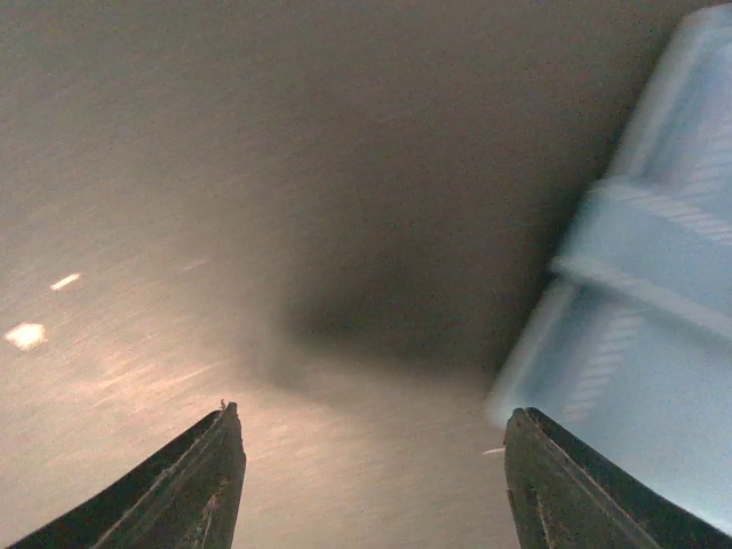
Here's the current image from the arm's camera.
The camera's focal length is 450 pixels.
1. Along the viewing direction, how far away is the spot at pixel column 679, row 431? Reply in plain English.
The camera depth at the spot at pixel column 679, row 431 is 119 mm.
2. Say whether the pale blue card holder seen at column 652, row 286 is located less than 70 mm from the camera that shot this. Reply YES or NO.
NO.
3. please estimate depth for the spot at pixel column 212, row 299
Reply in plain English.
The camera is separated from the spot at pixel column 212, row 299 by 108 mm.
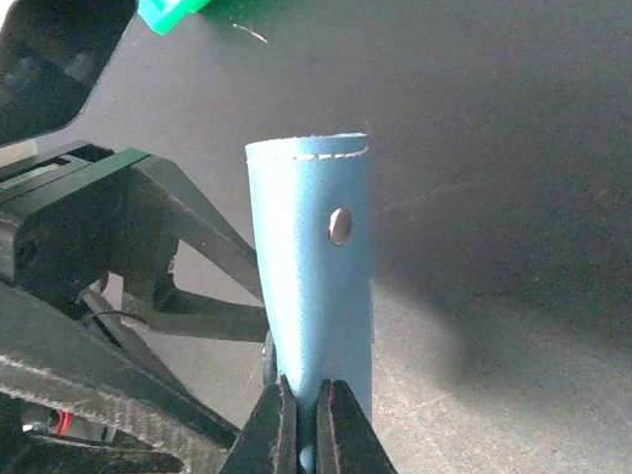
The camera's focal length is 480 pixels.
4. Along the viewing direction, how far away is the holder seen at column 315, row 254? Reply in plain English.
The camera depth at the holder seen at column 315, row 254 is 81 mm.
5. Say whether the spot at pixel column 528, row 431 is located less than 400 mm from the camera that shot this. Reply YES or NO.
YES.
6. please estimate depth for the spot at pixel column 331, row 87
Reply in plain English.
The camera is separated from the spot at pixel column 331, row 87 by 254 mm.
